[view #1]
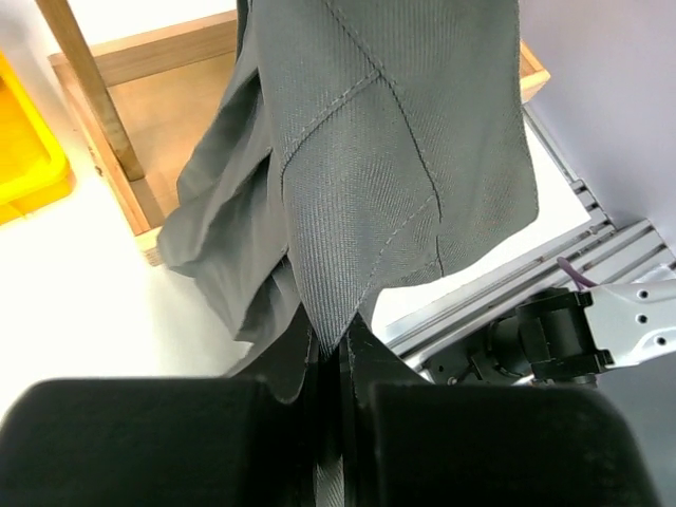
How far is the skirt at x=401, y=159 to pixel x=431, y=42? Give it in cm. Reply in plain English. The 3D distance between the skirt at x=401, y=159 and pixel x=431, y=42 comes to 3.2 centimetres.
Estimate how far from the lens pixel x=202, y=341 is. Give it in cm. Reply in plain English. The estimated depth of pixel x=202, y=341 from the camera is 40.5 centimetres.
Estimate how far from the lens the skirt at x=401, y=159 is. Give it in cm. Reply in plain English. The range from the camera to the skirt at x=401, y=159 is 11.8 centimetres.
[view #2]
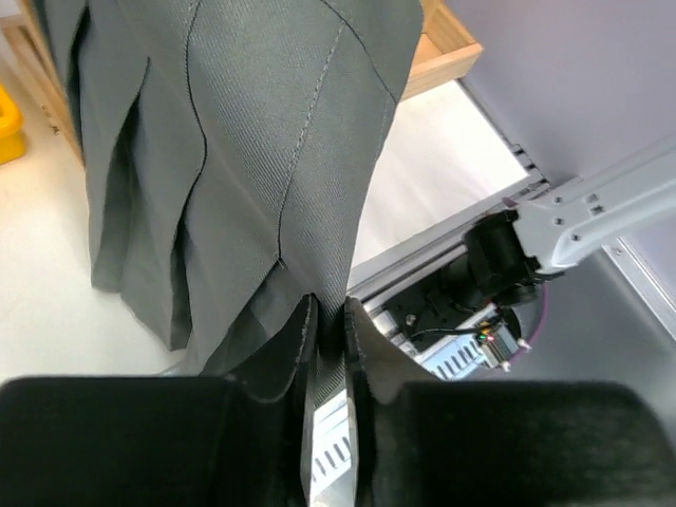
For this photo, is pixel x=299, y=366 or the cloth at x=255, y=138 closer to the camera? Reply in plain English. In the depth comparison of pixel x=299, y=366 and the cloth at x=255, y=138, the closer one is pixel x=299, y=366.
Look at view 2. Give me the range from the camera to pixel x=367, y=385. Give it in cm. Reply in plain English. The distance between the lens and pixel x=367, y=385 is 7.5 centimetres.
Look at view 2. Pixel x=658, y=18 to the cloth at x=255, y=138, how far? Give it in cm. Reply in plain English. The distance of pixel x=658, y=18 from the cloth at x=255, y=138 is about 58.5 centimetres.
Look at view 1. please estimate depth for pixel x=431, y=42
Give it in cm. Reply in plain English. Looking through the camera, pixel x=431, y=42 is about 11.3 centimetres away.
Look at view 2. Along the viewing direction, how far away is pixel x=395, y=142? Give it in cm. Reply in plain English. Along the camera's viewing axis, pixel x=395, y=142 is 57.1 centimetres out.
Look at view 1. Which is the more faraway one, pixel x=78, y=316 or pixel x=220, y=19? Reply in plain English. Looking at pixel x=78, y=316 and pixel x=220, y=19, the one further back is pixel x=220, y=19.
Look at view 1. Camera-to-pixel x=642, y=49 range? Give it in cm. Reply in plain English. Pixel x=642, y=49 appears at a camera distance of 49.9 centimetres.
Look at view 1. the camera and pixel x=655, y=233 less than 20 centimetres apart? no
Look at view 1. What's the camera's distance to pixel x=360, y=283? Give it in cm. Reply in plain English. Pixel x=360, y=283 has a depth from the camera of 11.2 centimetres.
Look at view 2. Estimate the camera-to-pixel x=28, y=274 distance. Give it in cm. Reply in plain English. The depth of pixel x=28, y=274 is 38.2 centimetres.
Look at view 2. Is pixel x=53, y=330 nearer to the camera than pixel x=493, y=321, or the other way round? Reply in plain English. Looking at pixel x=493, y=321 and pixel x=53, y=330, what sits nearer the lens is pixel x=53, y=330.
